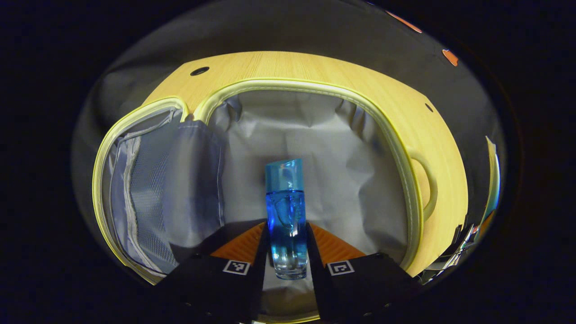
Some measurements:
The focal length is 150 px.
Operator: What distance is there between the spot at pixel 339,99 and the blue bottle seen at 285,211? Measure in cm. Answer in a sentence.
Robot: The spot at pixel 339,99 and the blue bottle seen at 285,211 are 16.4 centimetres apart.
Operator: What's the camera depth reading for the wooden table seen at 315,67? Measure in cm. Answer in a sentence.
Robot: The depth of the wooden table seen at 315,67 is 30.6 centimetres.
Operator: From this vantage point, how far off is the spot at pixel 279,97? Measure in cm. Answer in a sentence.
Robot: In this image, the depth of the spot at pixel 279,97 is roughly 16.3 centimetres.
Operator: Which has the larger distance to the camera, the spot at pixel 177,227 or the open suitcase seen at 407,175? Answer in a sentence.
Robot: Of the two, the spot at pixel 177,227 and the open suitcase seen at 407,175, the farther is the open suitcase seen at 407,175.
